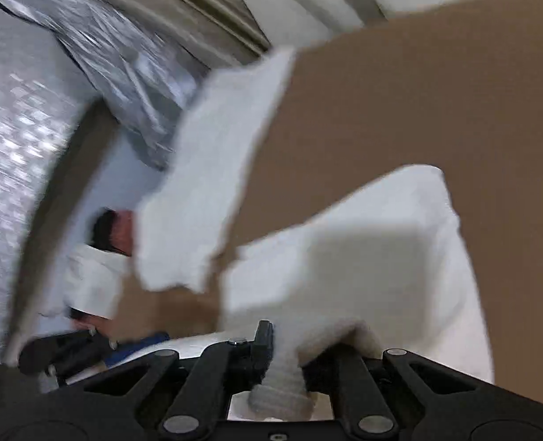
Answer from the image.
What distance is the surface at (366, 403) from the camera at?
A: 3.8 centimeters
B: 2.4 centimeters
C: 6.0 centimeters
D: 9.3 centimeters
C
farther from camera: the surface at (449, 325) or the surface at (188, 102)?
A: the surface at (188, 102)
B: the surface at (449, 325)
A
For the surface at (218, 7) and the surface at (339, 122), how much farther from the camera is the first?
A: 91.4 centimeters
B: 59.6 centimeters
B
